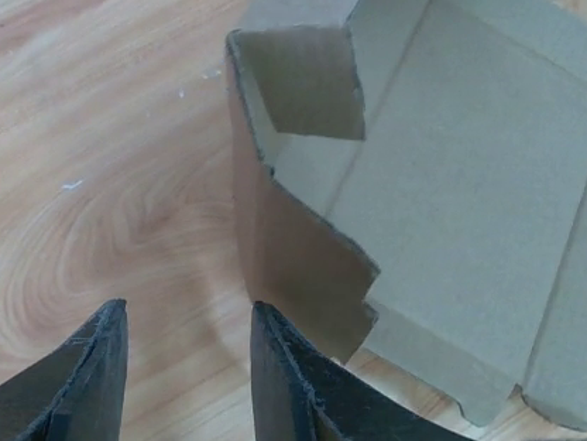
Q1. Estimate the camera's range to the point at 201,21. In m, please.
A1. Looks like 0.233 meters.

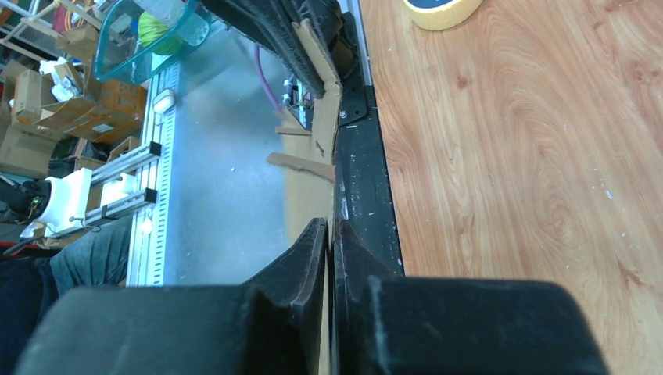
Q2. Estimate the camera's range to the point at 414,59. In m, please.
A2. Looks like 0.465 meters.

